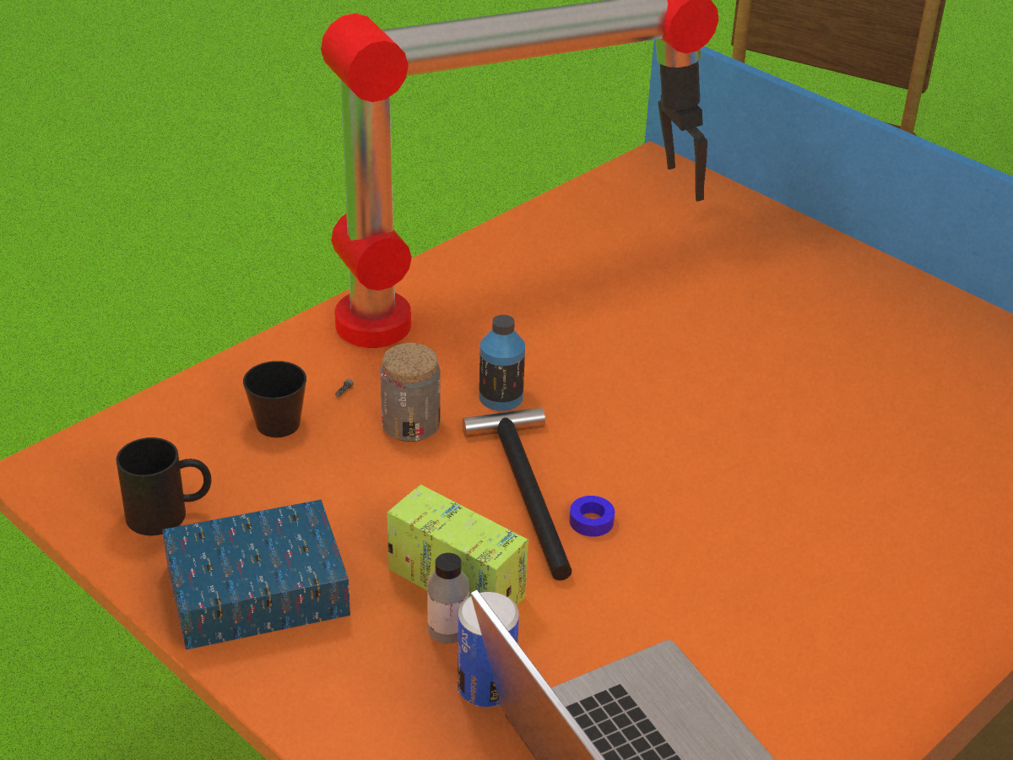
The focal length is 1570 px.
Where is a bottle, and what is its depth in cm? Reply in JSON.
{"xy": [501, 366], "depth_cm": 214.0}
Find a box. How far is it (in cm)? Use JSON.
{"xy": [256, 573], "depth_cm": 183.2}
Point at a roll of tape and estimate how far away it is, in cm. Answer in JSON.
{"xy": [592, 523], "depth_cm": 197.8}
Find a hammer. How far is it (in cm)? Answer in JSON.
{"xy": [524, 477], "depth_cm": 203.7}
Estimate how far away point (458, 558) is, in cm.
179.4
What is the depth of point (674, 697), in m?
1.764
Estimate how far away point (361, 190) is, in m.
2.160
